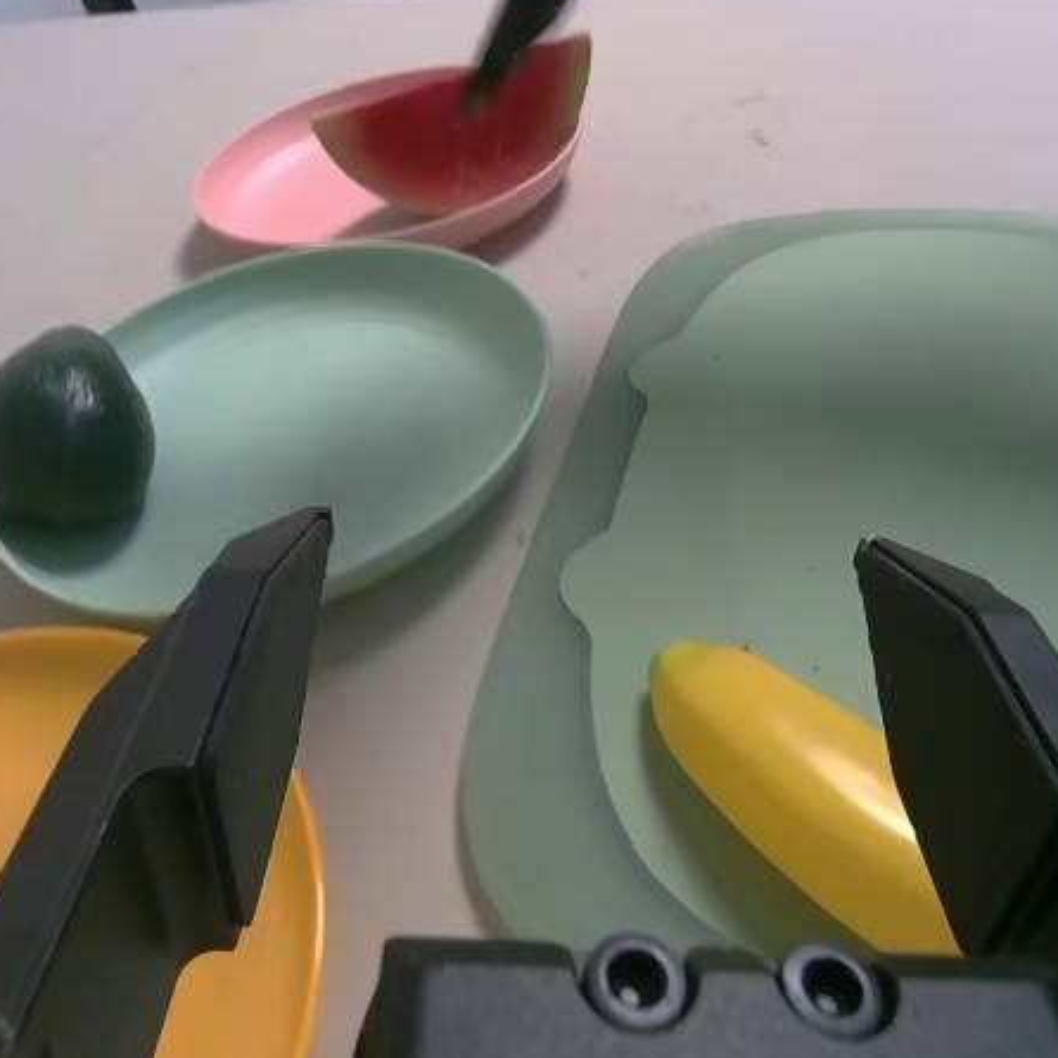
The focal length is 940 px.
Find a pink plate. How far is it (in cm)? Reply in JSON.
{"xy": [271, 193], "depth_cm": 49.4}
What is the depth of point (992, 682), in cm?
9.1
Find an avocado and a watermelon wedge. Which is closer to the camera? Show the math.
Avocado: at (60, 425), depth ~ 29.5 cm
Watermelon wedge: at (435, 157), depth ~ 41.0 cm
Comparison: 29.5 < 41.0
Answer: avocado
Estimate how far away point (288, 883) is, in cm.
20.5
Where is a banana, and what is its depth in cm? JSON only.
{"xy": [779, 753], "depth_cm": 19.1}
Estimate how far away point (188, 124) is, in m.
0.592
